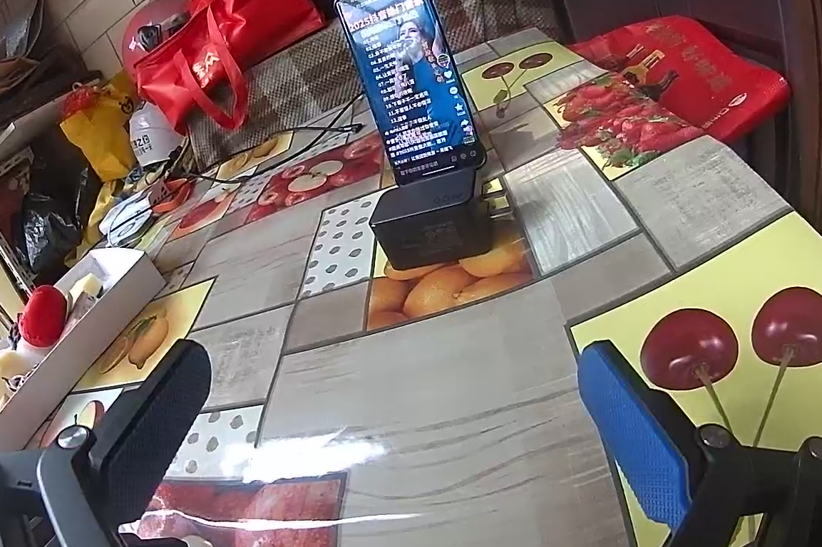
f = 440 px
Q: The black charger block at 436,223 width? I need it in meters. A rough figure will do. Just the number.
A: 0.07
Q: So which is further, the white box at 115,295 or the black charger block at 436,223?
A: white box
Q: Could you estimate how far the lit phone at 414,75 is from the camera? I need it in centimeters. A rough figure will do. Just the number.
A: 32
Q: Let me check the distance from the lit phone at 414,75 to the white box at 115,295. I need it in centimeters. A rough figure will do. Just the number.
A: 34
